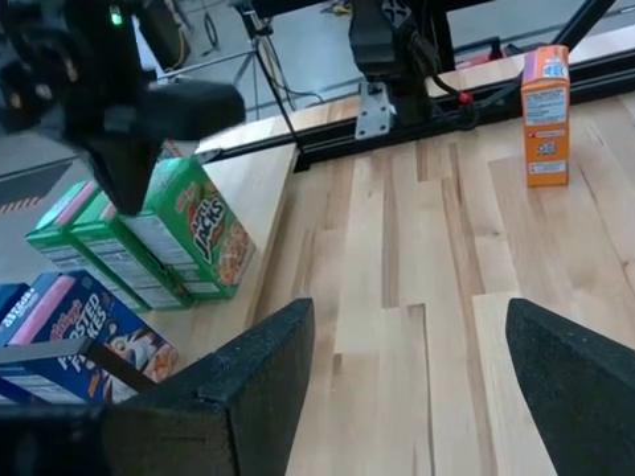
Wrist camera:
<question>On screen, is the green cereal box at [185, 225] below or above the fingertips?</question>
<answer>above</answer>
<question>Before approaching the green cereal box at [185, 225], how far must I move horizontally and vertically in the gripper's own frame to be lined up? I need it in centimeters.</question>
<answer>17.2 left and 5.6 down</answer>
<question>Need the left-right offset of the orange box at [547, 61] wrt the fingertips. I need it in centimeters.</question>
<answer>15.7 right</answer>
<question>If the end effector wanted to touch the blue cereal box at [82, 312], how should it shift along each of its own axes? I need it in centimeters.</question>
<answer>21.7 left, 9.5 down and 16.9 forward</answer>
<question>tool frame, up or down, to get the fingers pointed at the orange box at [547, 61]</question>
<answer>up</answer>
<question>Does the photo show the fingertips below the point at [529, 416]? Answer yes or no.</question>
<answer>no</answer>
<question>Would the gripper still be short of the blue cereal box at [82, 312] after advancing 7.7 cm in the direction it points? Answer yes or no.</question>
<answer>yes</answer>
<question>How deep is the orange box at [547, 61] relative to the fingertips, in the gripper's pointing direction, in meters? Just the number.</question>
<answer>0.351</answer>
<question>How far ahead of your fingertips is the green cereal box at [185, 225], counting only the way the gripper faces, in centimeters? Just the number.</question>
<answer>25.2</answer>
